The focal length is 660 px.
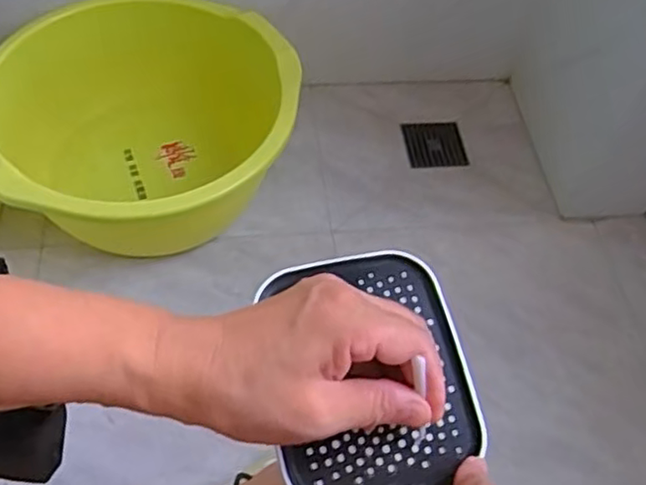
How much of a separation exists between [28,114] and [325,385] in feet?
2.93

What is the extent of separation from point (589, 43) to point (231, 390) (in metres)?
0.85

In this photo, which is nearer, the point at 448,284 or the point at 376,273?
the point at 376,273

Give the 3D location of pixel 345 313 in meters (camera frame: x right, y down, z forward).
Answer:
(0.009, 0.027, 0.253)

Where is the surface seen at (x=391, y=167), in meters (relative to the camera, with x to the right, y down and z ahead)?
(0.108, -0.119, 1.042)

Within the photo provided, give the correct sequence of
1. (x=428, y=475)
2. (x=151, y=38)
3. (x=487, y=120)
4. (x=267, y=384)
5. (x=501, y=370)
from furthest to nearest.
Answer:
(x=487, y=120), (x=151, y=38), (x=501, y=370), (x=428, y=475), (x=267, y=384)

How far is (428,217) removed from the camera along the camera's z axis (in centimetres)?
98.9

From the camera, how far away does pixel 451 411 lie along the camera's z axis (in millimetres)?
314

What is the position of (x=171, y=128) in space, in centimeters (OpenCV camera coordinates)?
(-24.3, -18.3, 105.6)

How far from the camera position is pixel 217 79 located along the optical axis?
3.333 ft

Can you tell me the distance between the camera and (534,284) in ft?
3.05

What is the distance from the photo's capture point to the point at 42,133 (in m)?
1.01

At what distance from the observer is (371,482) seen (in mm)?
297

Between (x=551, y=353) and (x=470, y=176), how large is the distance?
31.0 cm

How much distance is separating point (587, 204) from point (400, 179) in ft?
0.94

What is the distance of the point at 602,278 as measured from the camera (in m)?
0.94

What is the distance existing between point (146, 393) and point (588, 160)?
0.86m

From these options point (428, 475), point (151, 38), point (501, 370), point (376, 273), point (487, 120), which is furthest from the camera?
point (487, 120)

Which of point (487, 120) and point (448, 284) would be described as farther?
point (487, 120)

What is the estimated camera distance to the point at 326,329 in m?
0.25

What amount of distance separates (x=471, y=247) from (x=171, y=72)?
523 mm

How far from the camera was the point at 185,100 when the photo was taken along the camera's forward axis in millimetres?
1032

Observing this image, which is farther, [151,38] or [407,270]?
[151,38]
